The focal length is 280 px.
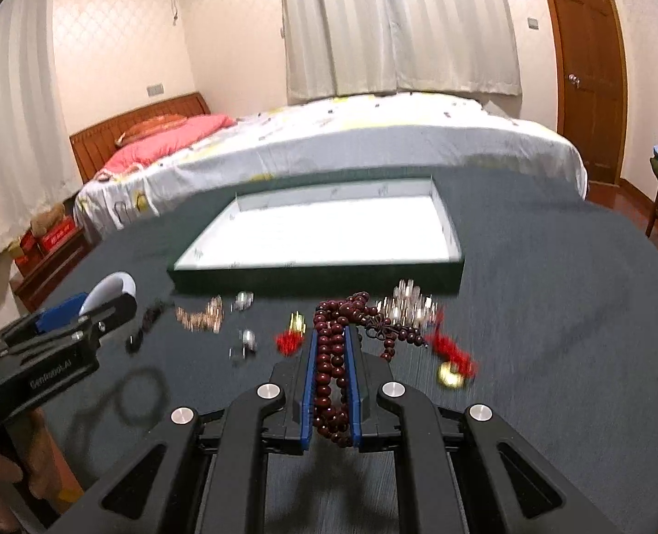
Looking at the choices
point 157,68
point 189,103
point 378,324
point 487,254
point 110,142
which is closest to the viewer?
point 378,324

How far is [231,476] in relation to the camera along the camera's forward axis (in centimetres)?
4.3

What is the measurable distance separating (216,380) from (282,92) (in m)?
2.203

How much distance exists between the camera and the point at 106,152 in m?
1.201

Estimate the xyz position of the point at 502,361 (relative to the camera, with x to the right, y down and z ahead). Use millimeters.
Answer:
(130, 71, 174)

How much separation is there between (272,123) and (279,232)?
99.6 cm

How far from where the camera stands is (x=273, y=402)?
0.071m

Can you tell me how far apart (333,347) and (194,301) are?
244 mm

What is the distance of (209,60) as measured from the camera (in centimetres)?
175.0

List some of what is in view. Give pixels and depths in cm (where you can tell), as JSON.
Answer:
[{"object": "ring", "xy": [246, 347]}, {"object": "white floor", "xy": [327, 234], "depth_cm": 35.9}, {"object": "dark red bead bracelet", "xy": [329, 363]}, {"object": "dark cord", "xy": [147, 319]}]

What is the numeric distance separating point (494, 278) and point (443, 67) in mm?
1834

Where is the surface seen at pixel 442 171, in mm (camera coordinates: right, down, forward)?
(232, -197, 523)

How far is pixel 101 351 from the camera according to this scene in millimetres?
250

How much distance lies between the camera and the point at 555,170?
484mm

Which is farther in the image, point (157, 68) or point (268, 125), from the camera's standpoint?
point (157, 68)

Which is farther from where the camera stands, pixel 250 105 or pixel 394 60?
pixel 250 105

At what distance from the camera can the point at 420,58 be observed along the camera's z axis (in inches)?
55.23

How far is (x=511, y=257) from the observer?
26.3 cm
